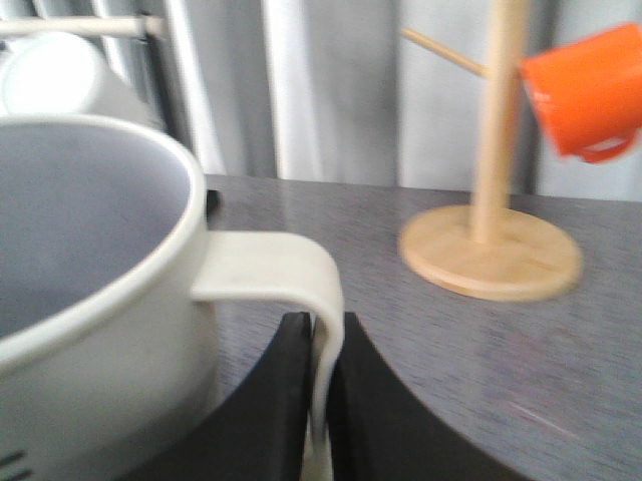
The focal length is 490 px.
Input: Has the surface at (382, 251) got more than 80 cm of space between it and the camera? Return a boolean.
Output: False
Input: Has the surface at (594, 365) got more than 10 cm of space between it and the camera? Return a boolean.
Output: True
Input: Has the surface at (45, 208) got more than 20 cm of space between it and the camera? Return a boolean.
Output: False
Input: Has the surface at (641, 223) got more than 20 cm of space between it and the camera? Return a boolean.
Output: True
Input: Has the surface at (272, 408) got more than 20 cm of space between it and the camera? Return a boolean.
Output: False
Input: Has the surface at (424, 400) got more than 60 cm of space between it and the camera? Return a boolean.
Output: False
